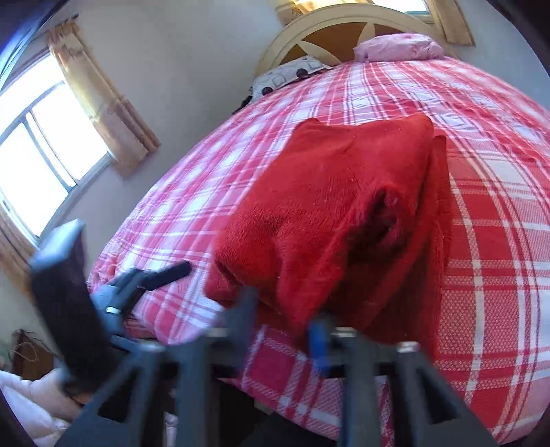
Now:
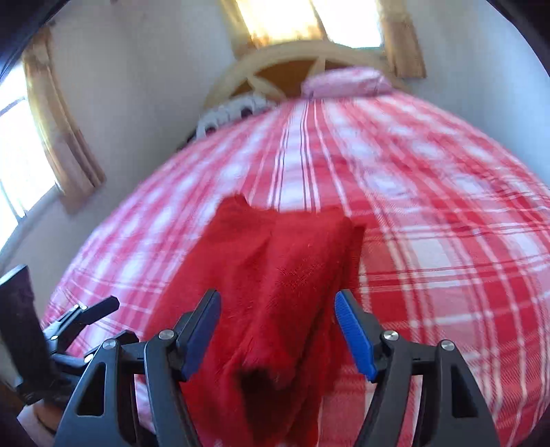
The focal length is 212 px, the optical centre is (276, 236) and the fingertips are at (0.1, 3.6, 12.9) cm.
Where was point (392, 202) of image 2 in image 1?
[463, 133]
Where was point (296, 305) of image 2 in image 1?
[404, 166]
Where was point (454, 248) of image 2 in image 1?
[524, 171]
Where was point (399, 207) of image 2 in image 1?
[470, 137]
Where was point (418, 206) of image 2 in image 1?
[487, 138]
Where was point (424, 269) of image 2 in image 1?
[503, 181]
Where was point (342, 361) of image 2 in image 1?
[449, 254]
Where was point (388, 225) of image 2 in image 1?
[464, 147]
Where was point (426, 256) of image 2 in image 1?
[502, 173]
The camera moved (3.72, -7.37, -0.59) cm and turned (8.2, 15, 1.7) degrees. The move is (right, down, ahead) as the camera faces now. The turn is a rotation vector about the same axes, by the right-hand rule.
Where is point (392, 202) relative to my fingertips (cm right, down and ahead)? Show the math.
Same point in image 1: (463, 133)
Lens distortion: too large to triangulate
Estimated depth ≈ 27.0 cm
Right of the camera ≈ 16.7 cm
Down from the camera ≈ -5.0 cm
Offset = (right, down, depth) − fingertips = (16.7, -5.0, 27.0) − (0.1, 3.6, 12.9) = (16.6, -8.6, 14.1) cm
Would the fingertips close on that exact spot? no
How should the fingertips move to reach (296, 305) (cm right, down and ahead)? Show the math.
Same point in image 1: (404, 166)
Lens distortion: too large to triangulate
Estimated depth ≈ 14.7 cm
Right of the camera ≈ 1.4 cm
Down from the camera ≈ 5.0 cm
Offset = (right, down, depth) − fingertips = (1.4, 5.0, 14.7) − (0.1, 3.6, 12.9) = (1.3, 1.4, 1.8) cm
Would the fingertips close on that exact spot? maybe
